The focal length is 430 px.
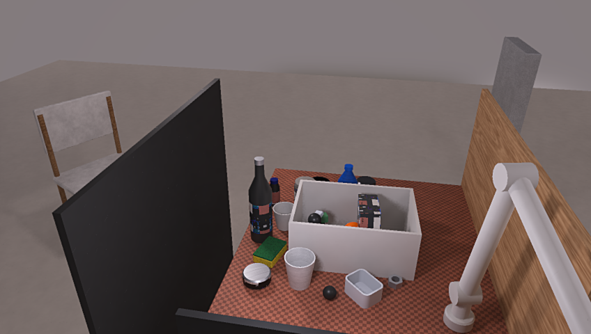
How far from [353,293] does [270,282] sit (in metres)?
0.247

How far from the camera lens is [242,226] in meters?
2.747

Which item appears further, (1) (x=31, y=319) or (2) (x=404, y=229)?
(1) (x=31, y=319)

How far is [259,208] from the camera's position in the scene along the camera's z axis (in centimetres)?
137.3

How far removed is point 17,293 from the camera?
221.7 cm

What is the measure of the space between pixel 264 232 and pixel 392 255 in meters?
0.423

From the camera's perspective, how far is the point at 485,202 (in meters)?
1.430

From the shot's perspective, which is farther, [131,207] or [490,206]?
[131,207]

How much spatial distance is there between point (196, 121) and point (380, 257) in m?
0.814

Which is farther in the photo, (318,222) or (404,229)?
(404,229)

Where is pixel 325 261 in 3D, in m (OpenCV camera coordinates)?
(0.092, 0.289, 1.303)

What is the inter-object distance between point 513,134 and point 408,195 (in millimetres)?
376

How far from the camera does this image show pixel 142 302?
1.290 metres

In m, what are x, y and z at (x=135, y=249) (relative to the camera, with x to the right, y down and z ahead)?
(-0.455, 0.235, 1.220)

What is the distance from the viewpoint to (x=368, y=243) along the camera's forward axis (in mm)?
1249

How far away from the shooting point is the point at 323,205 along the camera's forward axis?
1507 mm

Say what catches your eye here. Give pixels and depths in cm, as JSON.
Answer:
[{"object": "bottle", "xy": [275, 191], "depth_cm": 160.0}, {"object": "nut", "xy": [396, 282], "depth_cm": 125.4}, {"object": "can", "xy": [256, 276], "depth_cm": 124.8}]

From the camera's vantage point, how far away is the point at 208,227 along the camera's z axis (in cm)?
180.7
